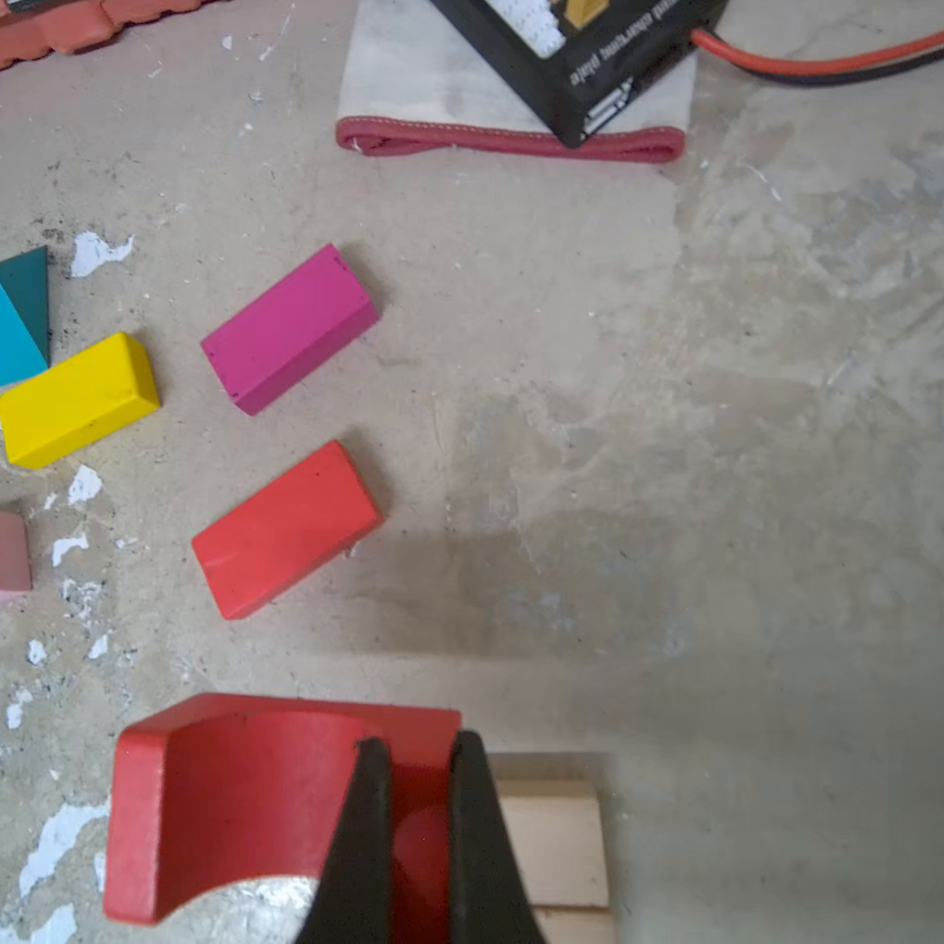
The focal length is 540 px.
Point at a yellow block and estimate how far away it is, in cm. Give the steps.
Pixel: (95, 391)
Edge pixels: (4, 440), (149, 365)
Size in the image = √((149 - 4)² + (440 - 365)²) = 163 px
Real size ≈ 6.1 cm
Depth = focal length · real size / size in the image = 540 · 6.1 / 163 = 20.2 cm
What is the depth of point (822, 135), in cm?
18.6
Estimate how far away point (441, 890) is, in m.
0.063
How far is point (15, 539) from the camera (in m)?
0.205
